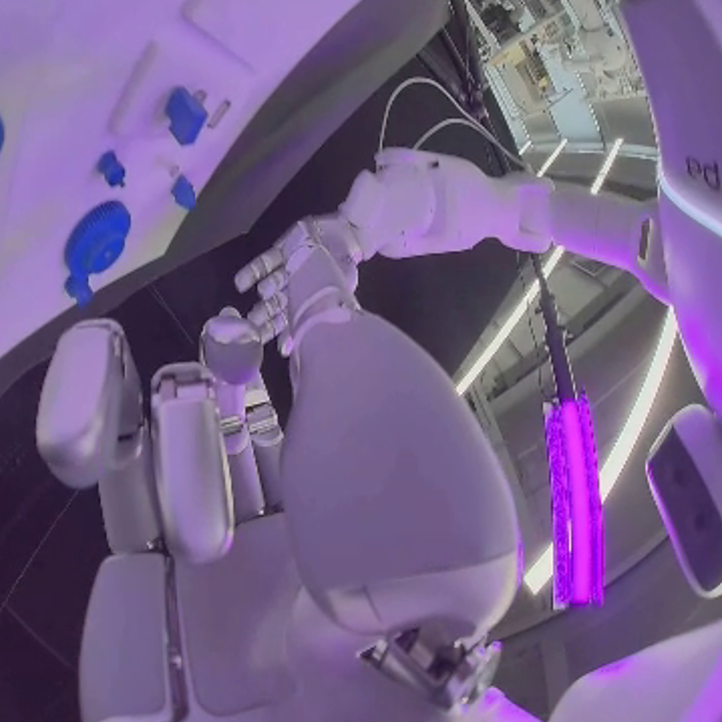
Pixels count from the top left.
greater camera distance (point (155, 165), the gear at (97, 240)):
point (155, 165)
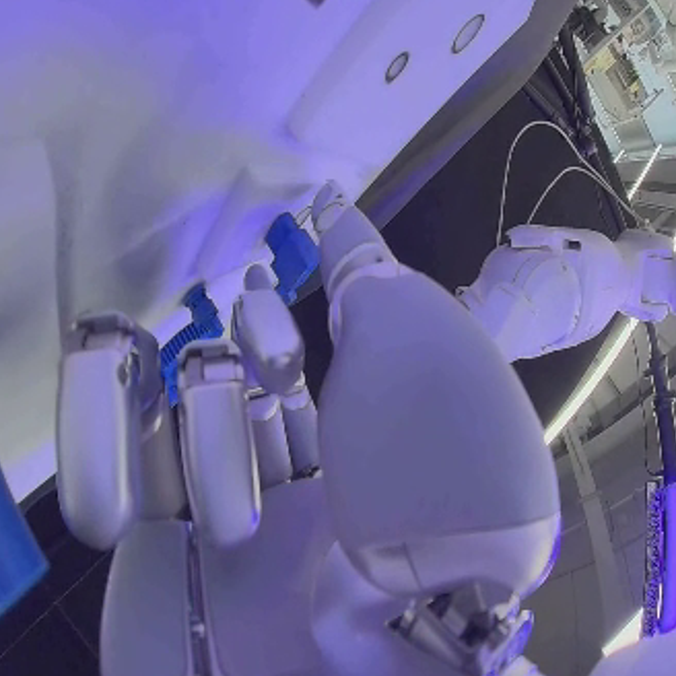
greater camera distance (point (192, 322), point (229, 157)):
point (192, 322)
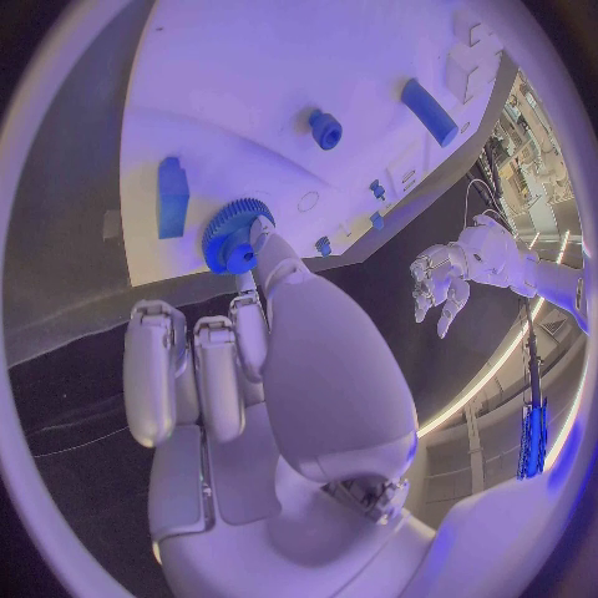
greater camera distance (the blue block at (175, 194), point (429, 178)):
point (429, 178)
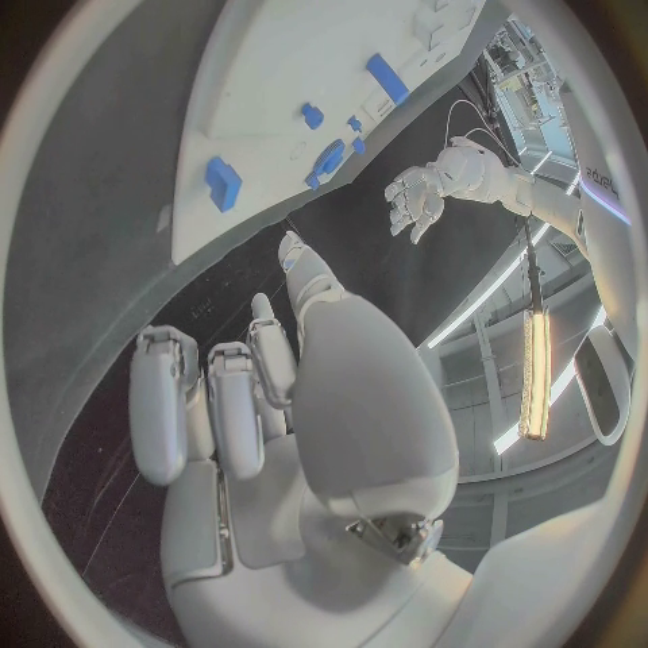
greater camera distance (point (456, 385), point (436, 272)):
point (456, 385)
